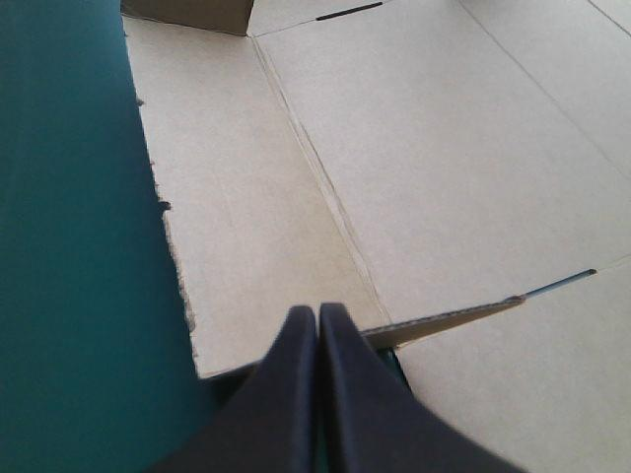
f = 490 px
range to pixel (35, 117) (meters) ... 0.36
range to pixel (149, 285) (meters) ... 0.27
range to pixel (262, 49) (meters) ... 0.39
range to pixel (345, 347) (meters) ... 0.09
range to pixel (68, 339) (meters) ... 0.26
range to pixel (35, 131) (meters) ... 0.35
